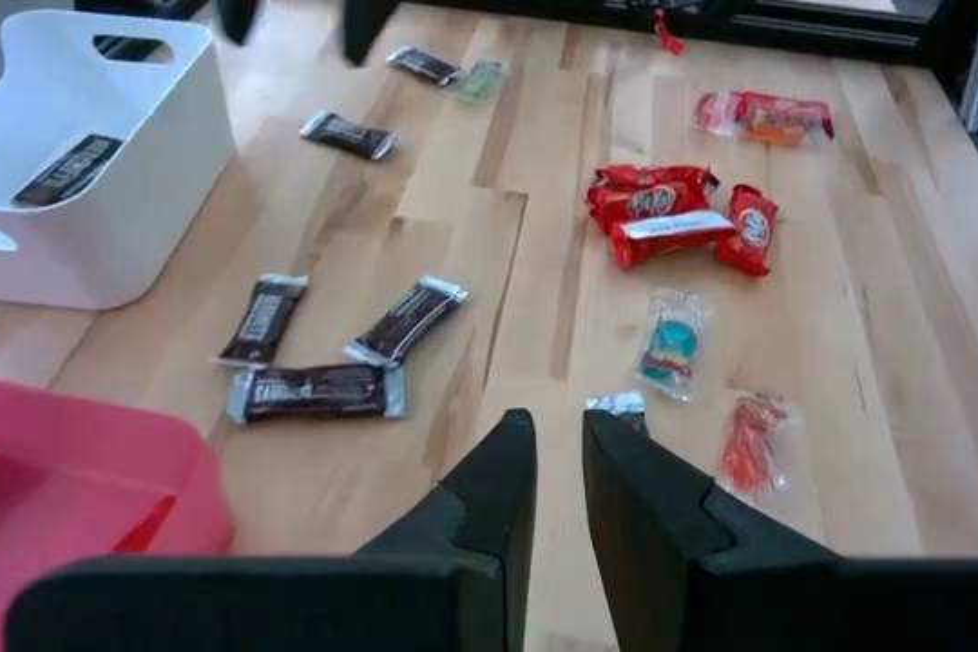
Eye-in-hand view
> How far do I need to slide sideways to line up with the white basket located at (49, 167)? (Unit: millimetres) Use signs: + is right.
-322
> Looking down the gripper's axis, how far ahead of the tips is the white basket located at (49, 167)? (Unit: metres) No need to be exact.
0.31
